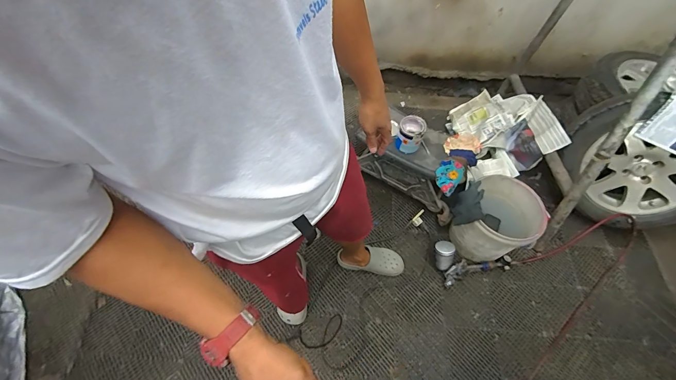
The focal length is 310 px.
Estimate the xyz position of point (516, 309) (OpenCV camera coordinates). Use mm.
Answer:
(737, 493, 1297)

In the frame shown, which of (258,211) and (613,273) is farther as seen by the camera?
(613,273)

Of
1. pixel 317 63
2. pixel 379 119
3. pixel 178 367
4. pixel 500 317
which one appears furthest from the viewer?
pixel 500 317

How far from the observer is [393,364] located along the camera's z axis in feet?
3.90

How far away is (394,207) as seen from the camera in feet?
5.02

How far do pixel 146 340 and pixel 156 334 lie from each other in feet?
0.13

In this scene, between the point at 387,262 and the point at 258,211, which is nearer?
the point at 258,211

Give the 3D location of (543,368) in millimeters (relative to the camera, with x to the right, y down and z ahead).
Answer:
(766, 668, 1172)

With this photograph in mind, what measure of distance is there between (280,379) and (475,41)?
199.1 centimetres

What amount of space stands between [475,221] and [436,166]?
25.9 cm

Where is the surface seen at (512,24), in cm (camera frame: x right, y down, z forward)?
(94.6, -89.9, 170.5)

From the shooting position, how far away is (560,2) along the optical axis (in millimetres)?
1525

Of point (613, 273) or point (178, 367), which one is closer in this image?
point (178, 367)

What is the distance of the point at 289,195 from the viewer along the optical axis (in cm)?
40.0

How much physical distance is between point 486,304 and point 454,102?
125.1 cm

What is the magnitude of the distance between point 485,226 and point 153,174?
114.0cm

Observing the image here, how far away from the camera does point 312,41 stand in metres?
0.30

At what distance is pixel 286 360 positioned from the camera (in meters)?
0.37

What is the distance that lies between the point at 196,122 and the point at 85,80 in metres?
0.08

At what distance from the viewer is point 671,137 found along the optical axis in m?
1.16

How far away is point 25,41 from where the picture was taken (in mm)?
167

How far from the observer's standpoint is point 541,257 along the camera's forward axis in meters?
1.40

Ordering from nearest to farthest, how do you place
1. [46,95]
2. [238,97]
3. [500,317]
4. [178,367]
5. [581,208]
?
[46,95] < [238,97] < [178,367] < [500,317] < [581,208]
